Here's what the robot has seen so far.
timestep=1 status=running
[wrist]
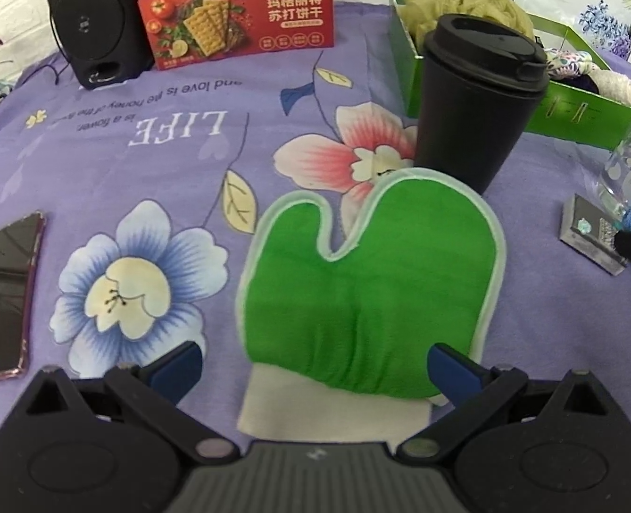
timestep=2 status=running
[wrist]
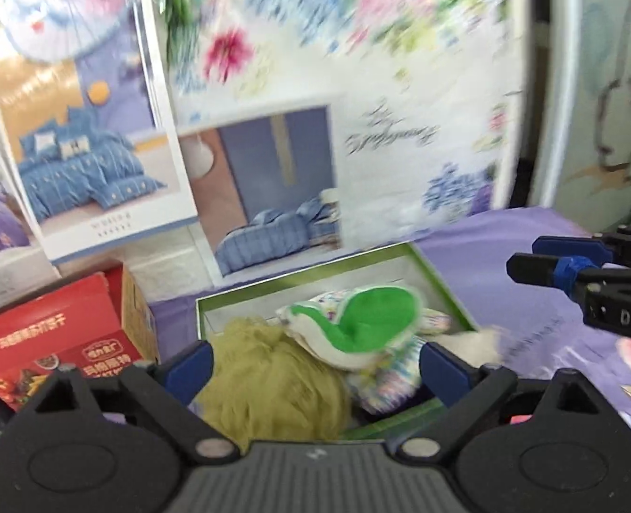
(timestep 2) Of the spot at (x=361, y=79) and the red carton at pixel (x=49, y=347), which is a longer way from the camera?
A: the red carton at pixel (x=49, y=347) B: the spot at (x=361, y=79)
B

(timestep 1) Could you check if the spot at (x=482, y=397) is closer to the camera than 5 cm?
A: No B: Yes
A

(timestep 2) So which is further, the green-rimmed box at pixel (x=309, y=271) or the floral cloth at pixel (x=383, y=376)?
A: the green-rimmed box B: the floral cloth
A

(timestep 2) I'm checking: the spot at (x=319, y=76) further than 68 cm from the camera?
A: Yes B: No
B

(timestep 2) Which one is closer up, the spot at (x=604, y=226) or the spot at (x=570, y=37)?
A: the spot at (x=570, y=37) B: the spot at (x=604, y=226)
A

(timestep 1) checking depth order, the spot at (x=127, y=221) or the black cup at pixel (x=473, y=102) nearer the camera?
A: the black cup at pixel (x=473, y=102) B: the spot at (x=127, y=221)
A

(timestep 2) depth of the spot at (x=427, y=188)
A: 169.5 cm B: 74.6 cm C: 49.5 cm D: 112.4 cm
C

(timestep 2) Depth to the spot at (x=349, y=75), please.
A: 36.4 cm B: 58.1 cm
A

